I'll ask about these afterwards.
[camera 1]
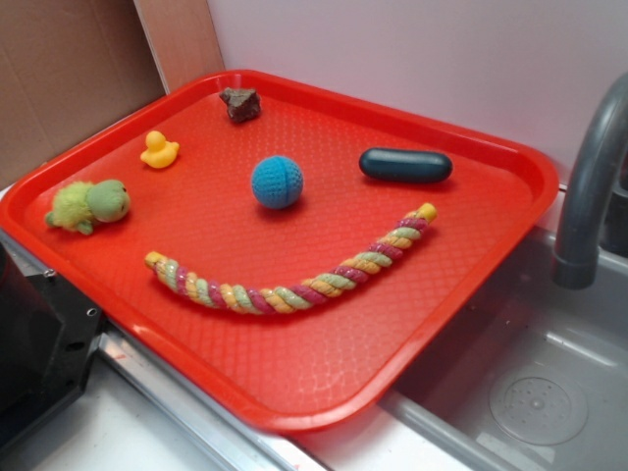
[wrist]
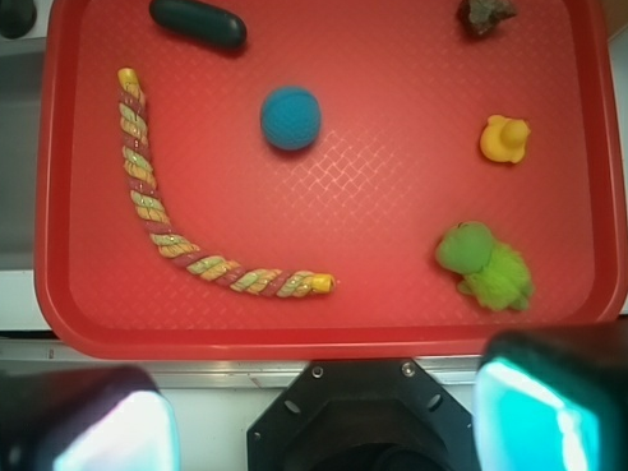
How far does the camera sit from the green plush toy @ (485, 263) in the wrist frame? Approx. 10.0 inches.
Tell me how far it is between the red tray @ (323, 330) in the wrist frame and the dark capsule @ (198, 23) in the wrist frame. Approx. 8.4 inches.
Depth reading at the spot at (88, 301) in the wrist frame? Approx. 10.6 inches.
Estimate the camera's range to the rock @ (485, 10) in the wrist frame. Approx. 10.4 inches.
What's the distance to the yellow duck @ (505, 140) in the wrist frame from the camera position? Approx. 10.5 inches.
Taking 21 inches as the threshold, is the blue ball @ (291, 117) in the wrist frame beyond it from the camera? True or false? False.
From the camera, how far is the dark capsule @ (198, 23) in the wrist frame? Approx. 10.7 inches.
